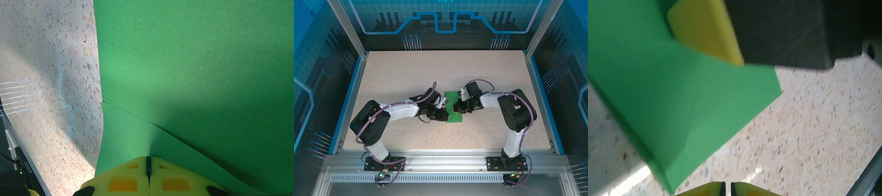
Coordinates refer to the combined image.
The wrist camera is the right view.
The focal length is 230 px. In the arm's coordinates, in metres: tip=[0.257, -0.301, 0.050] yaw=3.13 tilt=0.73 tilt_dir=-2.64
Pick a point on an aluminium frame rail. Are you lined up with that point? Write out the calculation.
Aluminium frame rail: pixel (881, 168)
Where the gripper would land if lowered straight down: (683, 164)
Gap right in the image ~ 0.276 m
Gap up in the image ~ -0.070 m
Image right, in the arm's axes = (cos(yaw), sin(yaw)) = (cos(3.13), sin(3.13)) = (-1.000, 0.012)
Image up, in the arm's axes = (-sin(yaw), cos(yaw)) = (-0.012, -1.000)
Move = gap right * image right + gap up * image up = 0.276 * (-1.000, 0.012) + (-0.070) * (-0.012, -1.000) = (-0.275, 0.073) m
Target = tip + move = (0.257, -0.301) + (-0.275, 0.073) = (-0.018, -0.228) m
Length of the move = sqrt((-0.275)**2 + 0.073**2) = 0.285 m
Lined up (within 0.02 m)? 0.285 >= 0.02, so no
